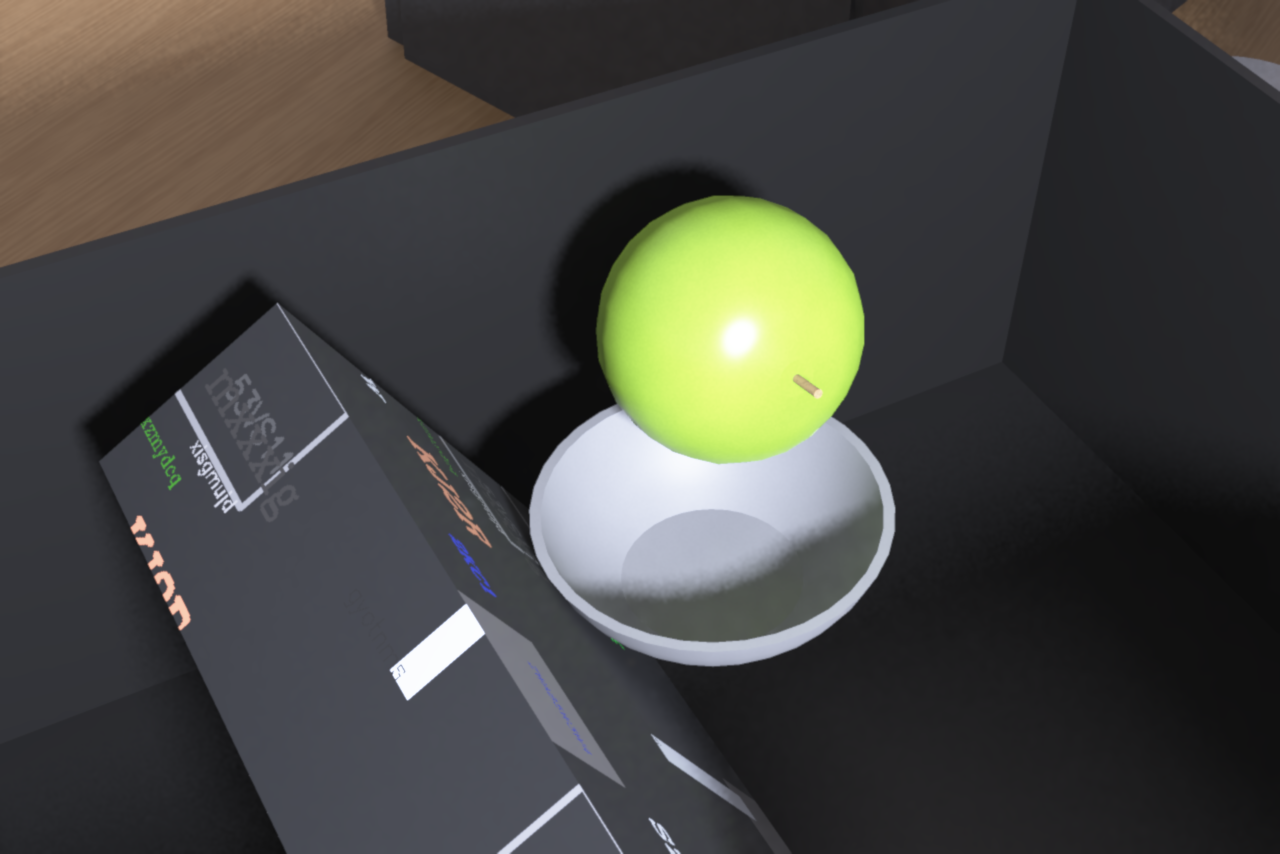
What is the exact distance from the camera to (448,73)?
2.709 ft

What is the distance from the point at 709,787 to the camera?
47.4cm

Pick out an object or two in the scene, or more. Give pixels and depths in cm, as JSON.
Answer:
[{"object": "bowl", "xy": [710, 540], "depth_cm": 53.7}]

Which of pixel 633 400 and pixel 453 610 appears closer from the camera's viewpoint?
pixel 453 610

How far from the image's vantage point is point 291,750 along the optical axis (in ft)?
1.299

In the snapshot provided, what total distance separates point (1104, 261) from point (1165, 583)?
0.109 meters

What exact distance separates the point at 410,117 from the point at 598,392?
259 millimetres

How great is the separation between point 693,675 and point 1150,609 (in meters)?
0.153

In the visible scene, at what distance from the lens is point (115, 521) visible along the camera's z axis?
1.741 feet

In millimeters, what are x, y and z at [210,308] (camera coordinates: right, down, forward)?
(-114, -32, 499)

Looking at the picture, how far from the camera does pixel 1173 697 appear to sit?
1.922ft

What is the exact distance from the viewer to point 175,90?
0.820 meters

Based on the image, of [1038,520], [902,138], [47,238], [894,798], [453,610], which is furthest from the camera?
[47,238]

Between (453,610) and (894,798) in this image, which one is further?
(894,798)

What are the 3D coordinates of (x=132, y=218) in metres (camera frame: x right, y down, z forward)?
(-0.204, -0.084, 0.754)

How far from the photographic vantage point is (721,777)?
1.638 ft

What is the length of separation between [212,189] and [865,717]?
363mm

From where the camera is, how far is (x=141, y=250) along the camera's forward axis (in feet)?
1.564
